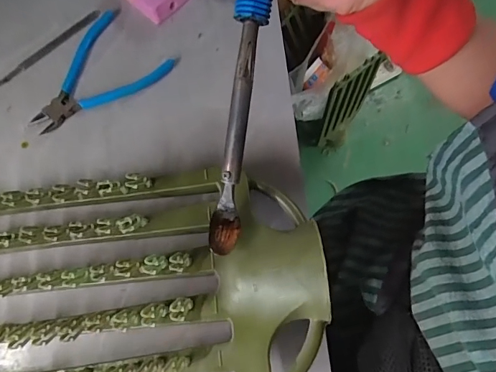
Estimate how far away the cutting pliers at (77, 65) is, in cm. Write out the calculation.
Edge pixels: (118, 12), (30, 123)
Physical size across the view ≈ 15.1 cm
Apparent size = sqrt((118 - 30)^2 + (123 - 12)^2) = 142 px
Focal length ≈ 410 px
Depth = focal length * physical size / apparent size = 410 * 15.1 / 142 = 43.6 cm
